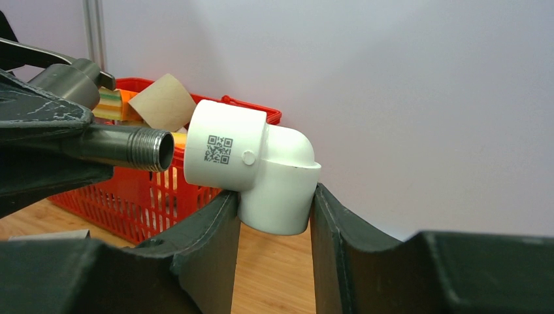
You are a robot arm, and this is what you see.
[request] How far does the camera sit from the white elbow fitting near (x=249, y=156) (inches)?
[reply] 4.2 in
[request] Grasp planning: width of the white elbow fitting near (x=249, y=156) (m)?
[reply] 0.055 m
